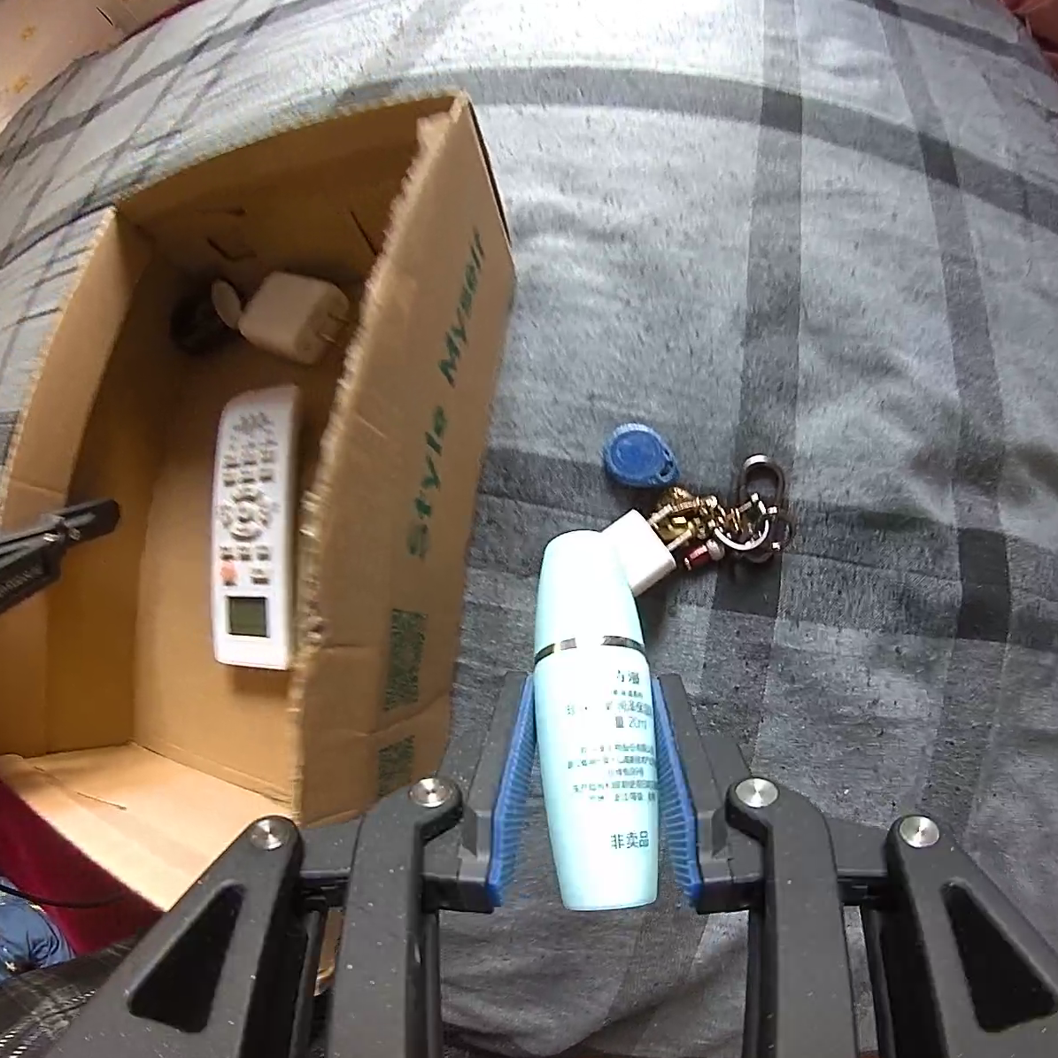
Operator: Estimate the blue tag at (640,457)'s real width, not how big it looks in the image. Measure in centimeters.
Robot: 3.2 cm.
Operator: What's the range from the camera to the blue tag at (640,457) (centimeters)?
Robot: 22.8 cm.
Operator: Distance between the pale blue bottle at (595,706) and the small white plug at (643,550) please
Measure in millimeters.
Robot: 109 mm.
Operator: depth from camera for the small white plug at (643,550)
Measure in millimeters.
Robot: 209 mm.
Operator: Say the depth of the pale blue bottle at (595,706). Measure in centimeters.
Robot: 10.6 cm.
